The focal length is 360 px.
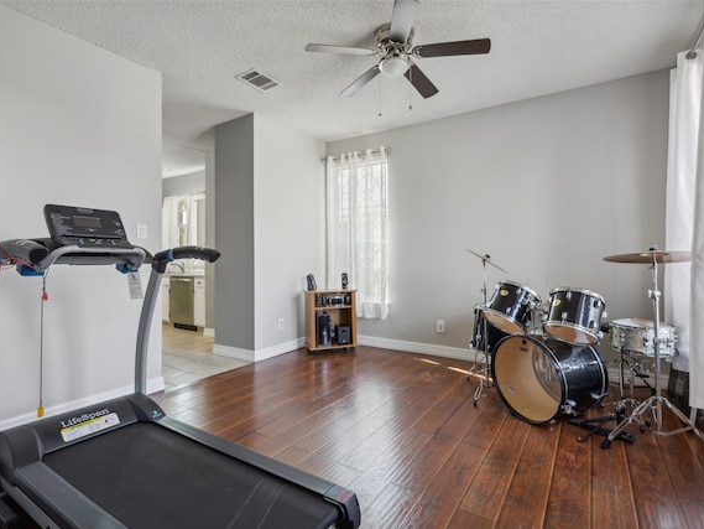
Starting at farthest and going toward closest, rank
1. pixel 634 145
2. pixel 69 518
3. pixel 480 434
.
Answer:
pixel 634 145 > pixel 480 434 > pixel 69 518

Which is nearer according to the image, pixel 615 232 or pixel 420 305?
pixel 615 232

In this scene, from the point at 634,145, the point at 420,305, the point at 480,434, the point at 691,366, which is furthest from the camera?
the point at 420,305

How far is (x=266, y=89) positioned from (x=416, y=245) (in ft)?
7.29

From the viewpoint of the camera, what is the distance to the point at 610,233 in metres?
3.16

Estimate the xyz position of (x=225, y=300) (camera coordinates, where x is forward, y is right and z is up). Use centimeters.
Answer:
(410, -142, -40)

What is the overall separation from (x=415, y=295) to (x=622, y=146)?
2360mm

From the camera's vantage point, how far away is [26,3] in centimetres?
218

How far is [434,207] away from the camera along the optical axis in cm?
404

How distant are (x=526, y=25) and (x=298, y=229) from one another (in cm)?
295

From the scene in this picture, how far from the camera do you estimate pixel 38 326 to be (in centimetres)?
232

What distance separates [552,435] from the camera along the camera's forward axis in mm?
2187

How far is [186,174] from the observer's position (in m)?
6.44

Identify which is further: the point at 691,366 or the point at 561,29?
the point at 561,29

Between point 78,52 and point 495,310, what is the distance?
11.2 feet

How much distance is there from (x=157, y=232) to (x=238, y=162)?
136 centimetres

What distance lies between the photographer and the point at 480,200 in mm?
3778

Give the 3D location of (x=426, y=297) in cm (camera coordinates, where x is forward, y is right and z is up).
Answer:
(410, 84, -38)

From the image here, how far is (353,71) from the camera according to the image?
2968mm

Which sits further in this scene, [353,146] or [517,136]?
[353,146]

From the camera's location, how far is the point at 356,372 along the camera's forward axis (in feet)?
11.3

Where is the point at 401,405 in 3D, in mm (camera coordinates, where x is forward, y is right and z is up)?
(2642, 363, -1028)

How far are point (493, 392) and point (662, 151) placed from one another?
7.90 feet
